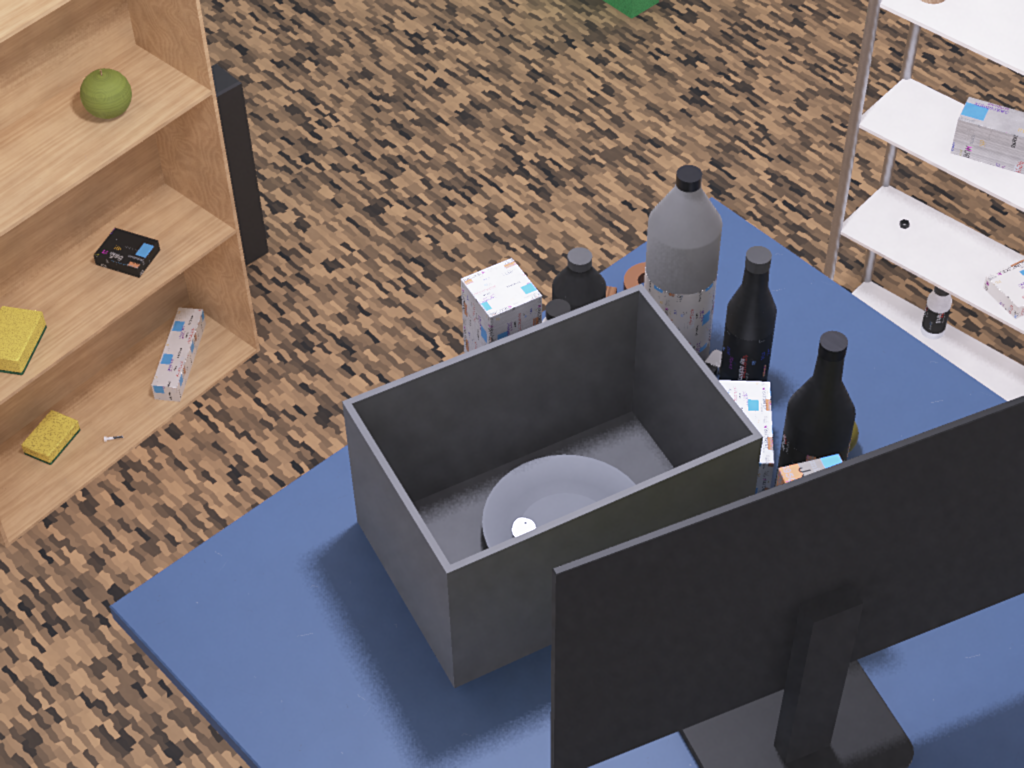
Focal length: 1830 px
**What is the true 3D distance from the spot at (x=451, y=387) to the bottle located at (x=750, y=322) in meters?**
0.38 m

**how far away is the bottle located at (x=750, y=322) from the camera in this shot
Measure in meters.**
2.18 m

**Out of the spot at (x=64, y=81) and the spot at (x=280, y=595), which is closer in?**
the spot at (x=280, y=595)

